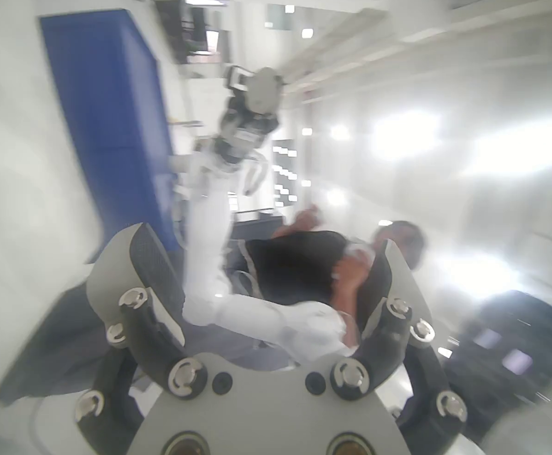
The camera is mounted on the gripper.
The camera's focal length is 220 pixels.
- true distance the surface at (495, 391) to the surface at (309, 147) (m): 9.06
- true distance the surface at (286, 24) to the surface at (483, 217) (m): 7.32
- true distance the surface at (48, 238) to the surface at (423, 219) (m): 6.37
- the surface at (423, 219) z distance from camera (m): 5.33
